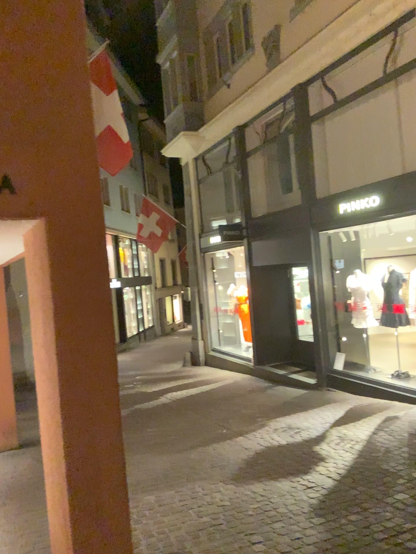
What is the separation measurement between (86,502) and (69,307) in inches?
37.3

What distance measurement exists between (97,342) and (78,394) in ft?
0.86

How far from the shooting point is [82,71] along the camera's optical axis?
2.31 meters

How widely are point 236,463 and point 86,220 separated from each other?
11.3ft

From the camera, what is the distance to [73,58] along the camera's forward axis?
229cm

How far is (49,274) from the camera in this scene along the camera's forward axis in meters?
2.29

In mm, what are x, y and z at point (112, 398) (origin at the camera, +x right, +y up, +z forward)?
(-471, -636, 2305)

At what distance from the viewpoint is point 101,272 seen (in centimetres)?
232

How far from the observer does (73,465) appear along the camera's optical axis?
7.23ft

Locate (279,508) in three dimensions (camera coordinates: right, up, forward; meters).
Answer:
(0.57, -1.87, 3.63)

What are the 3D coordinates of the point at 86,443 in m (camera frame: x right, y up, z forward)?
(-0.58, -0.84, 2.23)

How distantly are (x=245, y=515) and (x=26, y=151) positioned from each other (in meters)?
3.05

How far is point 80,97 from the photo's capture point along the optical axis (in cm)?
230

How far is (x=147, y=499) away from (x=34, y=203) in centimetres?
302

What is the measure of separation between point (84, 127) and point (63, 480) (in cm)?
174

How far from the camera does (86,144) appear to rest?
7.58 ft

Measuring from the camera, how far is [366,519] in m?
3.35

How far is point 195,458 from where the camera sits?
4.99 metres
